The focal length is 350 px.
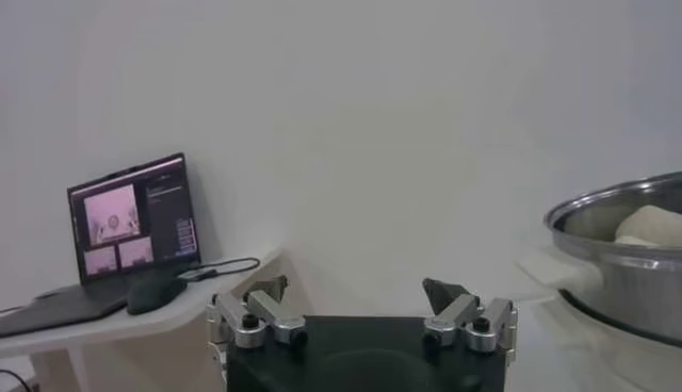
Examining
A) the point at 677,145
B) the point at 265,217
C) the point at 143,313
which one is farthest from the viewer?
the point at 265,217

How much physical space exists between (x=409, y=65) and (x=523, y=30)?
21.1 centimetres

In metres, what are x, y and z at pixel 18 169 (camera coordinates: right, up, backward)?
(-0.962, 0.095, -1.039)

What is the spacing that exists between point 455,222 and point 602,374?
38.6 centimetres

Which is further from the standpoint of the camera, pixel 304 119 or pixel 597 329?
pixel 304 119

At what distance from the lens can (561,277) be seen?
0.973 ft

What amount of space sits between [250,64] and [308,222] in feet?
1.263

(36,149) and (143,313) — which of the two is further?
(36,149)

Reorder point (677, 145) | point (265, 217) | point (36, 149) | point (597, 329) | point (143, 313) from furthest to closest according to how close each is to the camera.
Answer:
point (36, 149), point (265, 217), point (677, 145), point (143, 313), point (597, 329)

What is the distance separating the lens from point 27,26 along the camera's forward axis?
998 mm

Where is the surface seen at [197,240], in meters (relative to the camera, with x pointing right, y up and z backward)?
(-0.338, -0.090, -0.828)

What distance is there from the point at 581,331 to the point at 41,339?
72.7cm

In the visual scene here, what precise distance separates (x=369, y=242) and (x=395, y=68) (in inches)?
14.08

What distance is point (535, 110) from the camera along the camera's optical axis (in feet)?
2.086

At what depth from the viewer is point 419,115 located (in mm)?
697

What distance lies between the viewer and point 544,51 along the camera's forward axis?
629 millimetres

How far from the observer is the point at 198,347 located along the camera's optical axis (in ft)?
2.888

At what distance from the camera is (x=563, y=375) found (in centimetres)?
44.1

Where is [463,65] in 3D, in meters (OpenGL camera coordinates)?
(0.233, 0.261, -0.670)

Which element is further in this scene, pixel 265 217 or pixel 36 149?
pixel 36 149

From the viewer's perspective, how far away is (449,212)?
68.6 centimetres

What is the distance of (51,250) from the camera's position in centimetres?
102.0

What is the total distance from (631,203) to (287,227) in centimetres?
60.4
